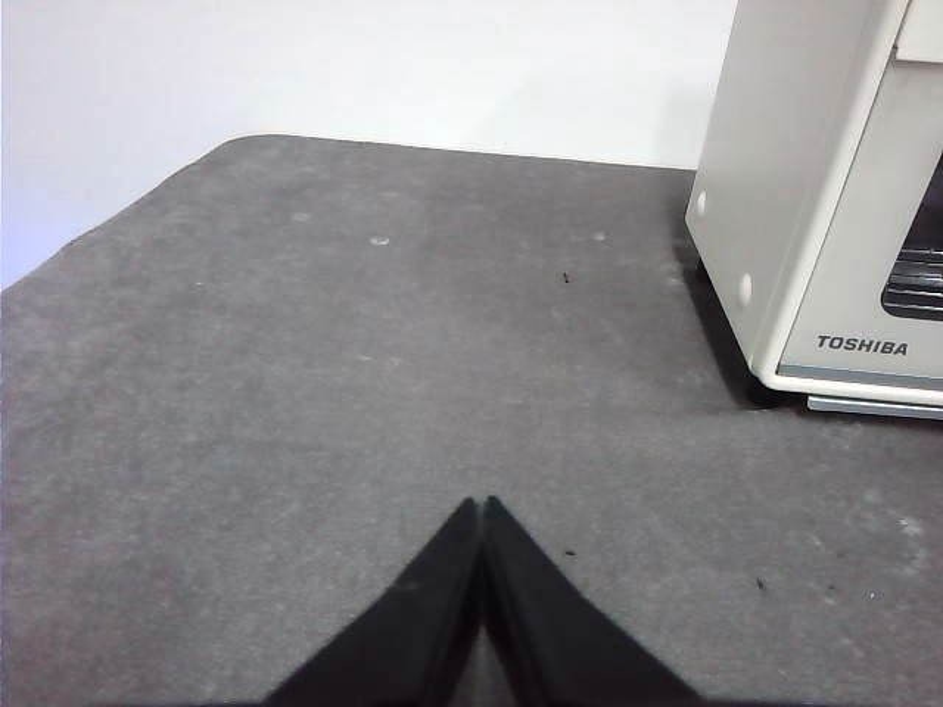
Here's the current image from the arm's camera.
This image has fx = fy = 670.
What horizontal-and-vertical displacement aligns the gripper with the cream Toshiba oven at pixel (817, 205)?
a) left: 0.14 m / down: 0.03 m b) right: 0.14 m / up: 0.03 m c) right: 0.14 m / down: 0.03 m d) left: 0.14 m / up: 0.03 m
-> b
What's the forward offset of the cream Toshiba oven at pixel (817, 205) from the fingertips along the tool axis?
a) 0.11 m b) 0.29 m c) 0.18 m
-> c
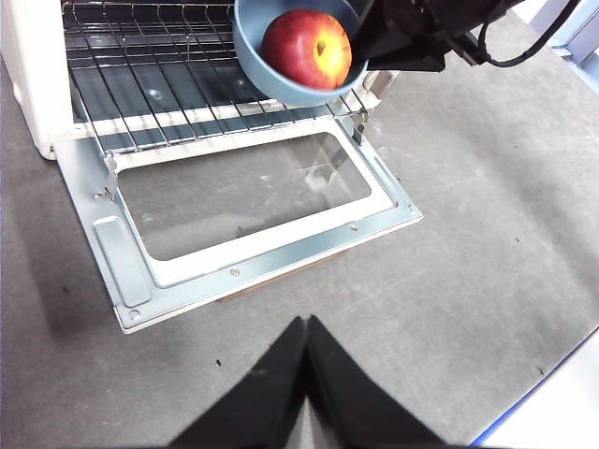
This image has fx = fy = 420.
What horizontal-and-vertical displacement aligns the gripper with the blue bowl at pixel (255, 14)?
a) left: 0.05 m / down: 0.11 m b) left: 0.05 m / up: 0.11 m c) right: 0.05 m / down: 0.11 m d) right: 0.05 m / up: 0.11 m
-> b
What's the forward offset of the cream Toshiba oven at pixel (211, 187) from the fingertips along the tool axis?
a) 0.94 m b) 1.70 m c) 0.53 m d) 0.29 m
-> d
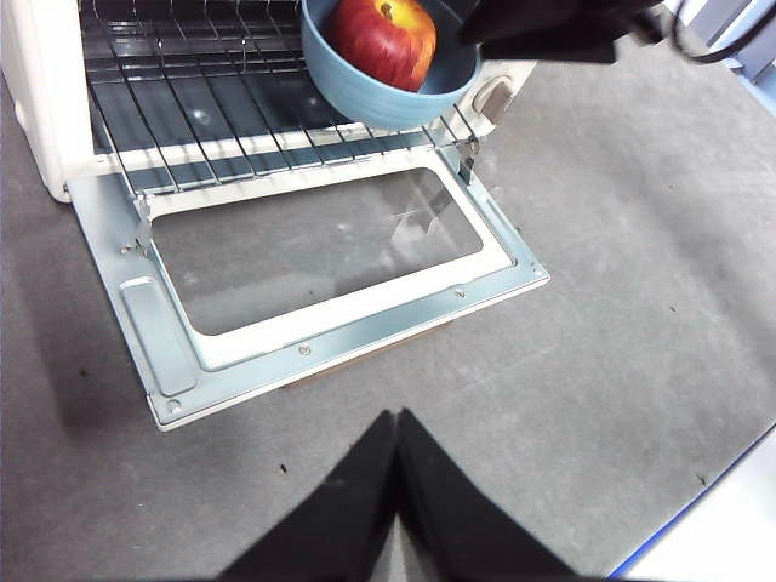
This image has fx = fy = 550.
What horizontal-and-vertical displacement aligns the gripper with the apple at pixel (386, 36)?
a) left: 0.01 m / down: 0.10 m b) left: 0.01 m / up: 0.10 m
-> b
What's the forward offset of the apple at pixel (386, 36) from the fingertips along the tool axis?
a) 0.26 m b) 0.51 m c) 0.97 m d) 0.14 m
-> a
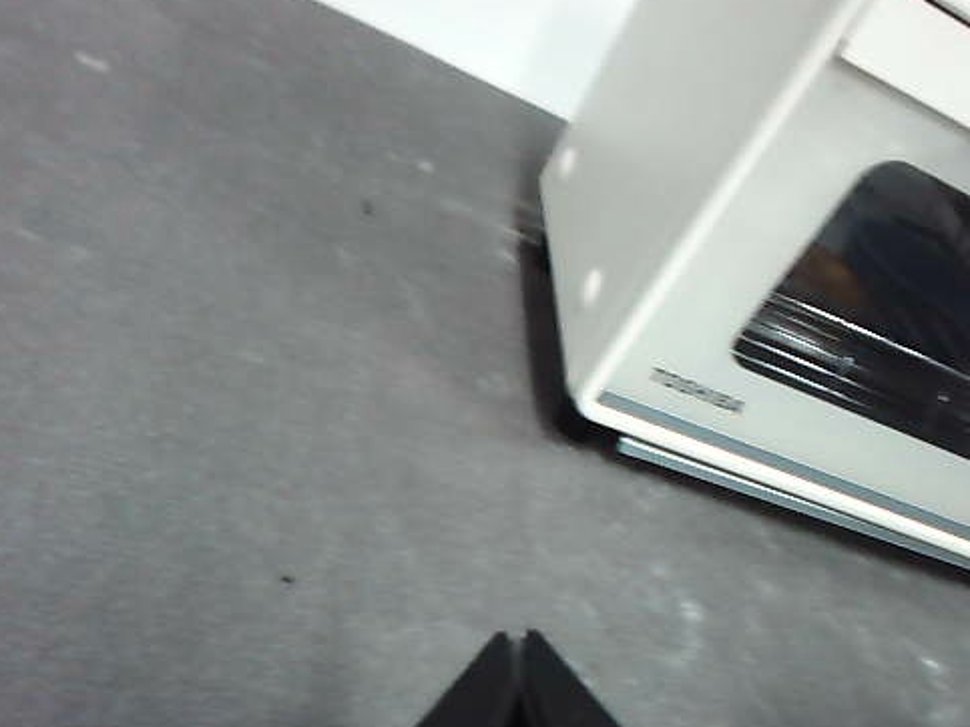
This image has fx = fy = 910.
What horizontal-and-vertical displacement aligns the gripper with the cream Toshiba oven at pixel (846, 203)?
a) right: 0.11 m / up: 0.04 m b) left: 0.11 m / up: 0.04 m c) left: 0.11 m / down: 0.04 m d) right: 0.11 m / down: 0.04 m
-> a
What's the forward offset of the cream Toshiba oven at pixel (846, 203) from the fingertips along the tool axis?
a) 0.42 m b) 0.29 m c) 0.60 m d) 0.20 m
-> d
